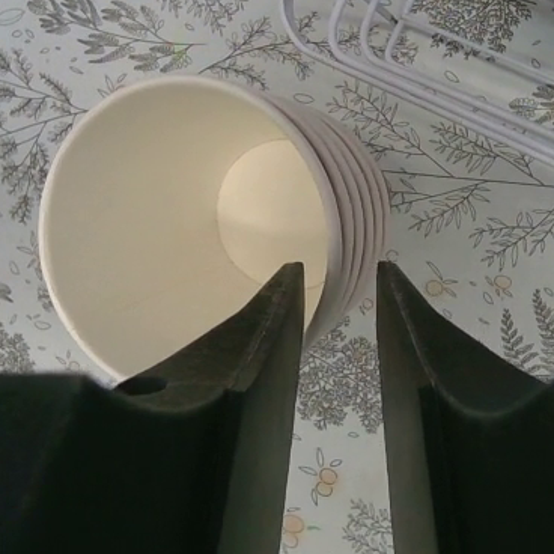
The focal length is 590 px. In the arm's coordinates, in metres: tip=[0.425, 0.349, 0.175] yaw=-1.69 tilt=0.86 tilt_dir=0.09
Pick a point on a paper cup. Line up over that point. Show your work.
Paper cup: at (187, 188)
Where the gripper would land: (344, 274)
Error right in the image ≈ -0.071 m
Error up in the image ≈ 0.021 m
Image right, in the arm's axes = (cos(yaw), sin(yaw)) = (cos(-1.69), sin(-1.69)) = (-0.119, -0.993)
Image up, in the arm's axes = (-sin(yaw), cos(yaw)) = (0.993, -0.119)
Move = error right · image right + error up · image up = -0.071 · (-0.119, -0.993) + 0.021 · (0.993, -0.119) = (0.029, 0.068) m
New position = tip + move = (0.425, 0.349) + (0.029, 0.068) = (0.454, 0.417) m
Length of the move = √(0.029² + 0.068²) = 0.074 m
Lined up to begin with (within 0.02 m)? 0.074 ≥ 0.02, so no
